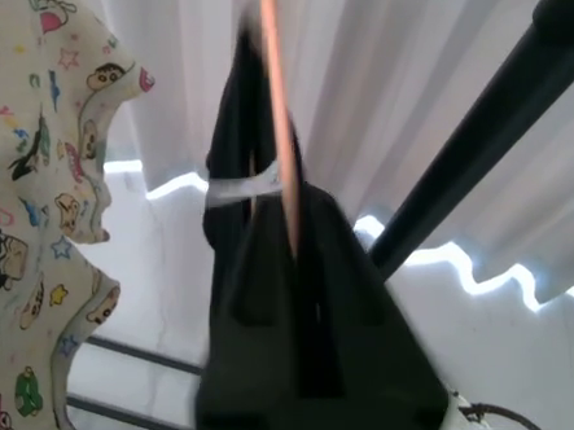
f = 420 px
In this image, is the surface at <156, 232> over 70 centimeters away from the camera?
Yes.
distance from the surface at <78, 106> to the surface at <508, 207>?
~98.1 centimeters
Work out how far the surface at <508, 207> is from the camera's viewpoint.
That's 104.5 centimeters.
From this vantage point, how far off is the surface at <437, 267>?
The camera is 127.8 centimeters from the surface at <437, 267>.
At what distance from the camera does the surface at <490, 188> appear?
Somewhere near 101.4 centimeters.
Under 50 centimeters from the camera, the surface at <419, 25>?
No.
